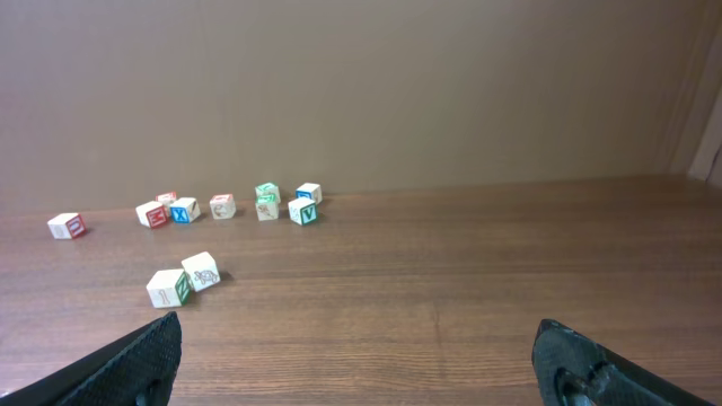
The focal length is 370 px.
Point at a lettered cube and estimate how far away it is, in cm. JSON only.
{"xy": [65, 224], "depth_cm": 55.0}
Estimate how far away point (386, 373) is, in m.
0.304
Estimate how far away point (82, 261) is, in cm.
50.0
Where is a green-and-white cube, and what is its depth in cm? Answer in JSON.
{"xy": [266, 203], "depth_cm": 56.0}
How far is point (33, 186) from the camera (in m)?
0.640
